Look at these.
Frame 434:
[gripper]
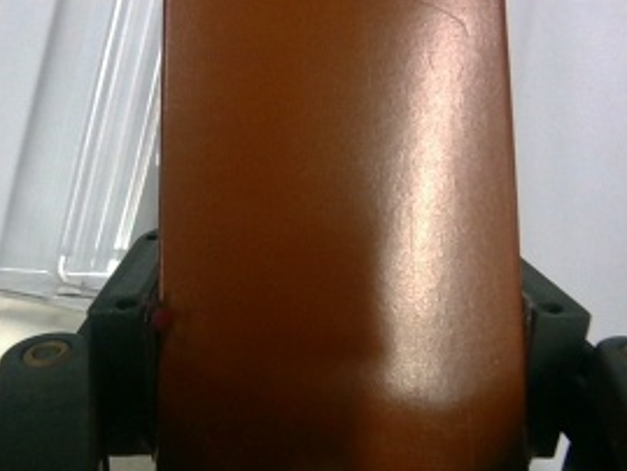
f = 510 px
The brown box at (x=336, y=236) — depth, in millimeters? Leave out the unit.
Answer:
79
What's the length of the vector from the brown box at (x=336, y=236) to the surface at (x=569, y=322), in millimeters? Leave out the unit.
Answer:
37
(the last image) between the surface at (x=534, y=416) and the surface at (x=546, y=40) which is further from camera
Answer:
surface at (x=546, y=40)
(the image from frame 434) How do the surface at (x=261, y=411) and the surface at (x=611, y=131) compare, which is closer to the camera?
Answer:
surface at (x=261, y=411)
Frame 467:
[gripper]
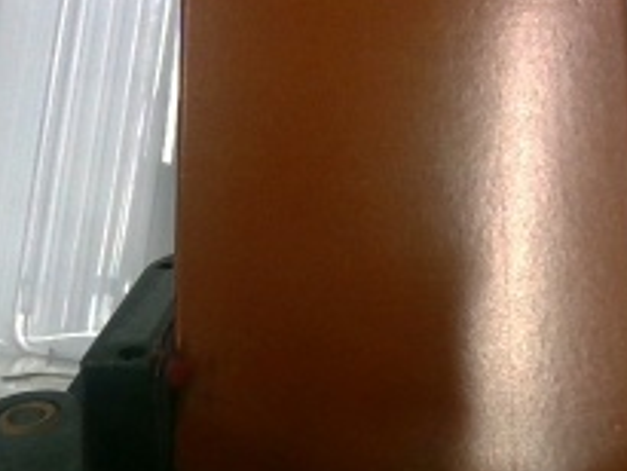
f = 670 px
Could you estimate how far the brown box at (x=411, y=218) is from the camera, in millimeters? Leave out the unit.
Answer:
79
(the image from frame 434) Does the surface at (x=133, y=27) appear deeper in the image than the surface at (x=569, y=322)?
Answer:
yep
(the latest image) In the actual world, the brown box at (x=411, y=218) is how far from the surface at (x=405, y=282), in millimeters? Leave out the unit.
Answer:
8
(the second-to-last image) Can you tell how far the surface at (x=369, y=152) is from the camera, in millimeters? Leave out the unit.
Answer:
80
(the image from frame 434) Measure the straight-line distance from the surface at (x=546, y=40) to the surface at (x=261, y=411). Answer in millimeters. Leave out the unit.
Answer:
216
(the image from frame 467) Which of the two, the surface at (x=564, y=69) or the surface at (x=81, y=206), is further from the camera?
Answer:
surface at (x=81, y=206)
